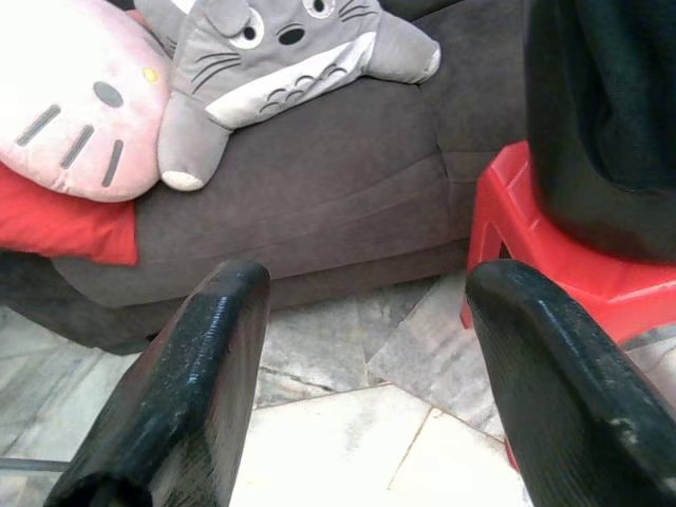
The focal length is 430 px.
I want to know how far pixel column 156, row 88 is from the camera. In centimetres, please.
Looks like 64.4 cm.
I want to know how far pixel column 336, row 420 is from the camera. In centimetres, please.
Looks like 77.6 cm.
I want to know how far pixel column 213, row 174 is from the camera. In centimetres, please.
Looks like 65.8 cm.
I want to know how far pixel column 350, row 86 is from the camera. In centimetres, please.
Looks like 69.9 cm.
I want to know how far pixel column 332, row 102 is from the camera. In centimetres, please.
Looks like 67.8 cm.
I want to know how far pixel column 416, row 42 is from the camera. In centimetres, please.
Looks like 68.8 cm.
